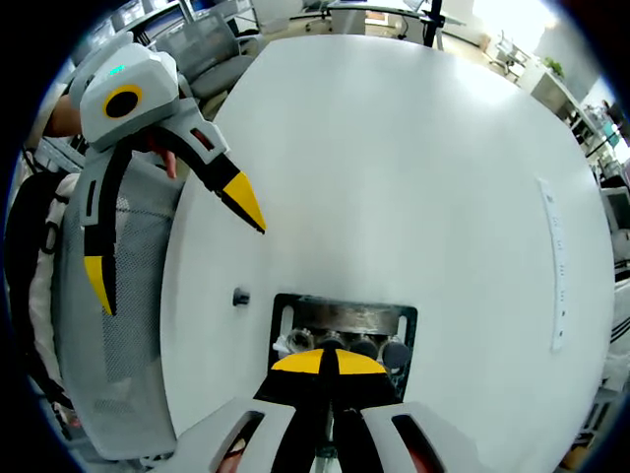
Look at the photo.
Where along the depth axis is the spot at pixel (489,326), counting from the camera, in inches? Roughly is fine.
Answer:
7 in
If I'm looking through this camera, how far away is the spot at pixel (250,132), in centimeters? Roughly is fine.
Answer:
25 cm
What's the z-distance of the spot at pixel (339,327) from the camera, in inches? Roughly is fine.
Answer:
6 in
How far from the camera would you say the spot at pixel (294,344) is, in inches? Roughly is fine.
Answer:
6 in
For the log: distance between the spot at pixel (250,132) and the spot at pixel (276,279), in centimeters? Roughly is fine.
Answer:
21 cm
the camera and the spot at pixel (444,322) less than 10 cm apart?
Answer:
nope
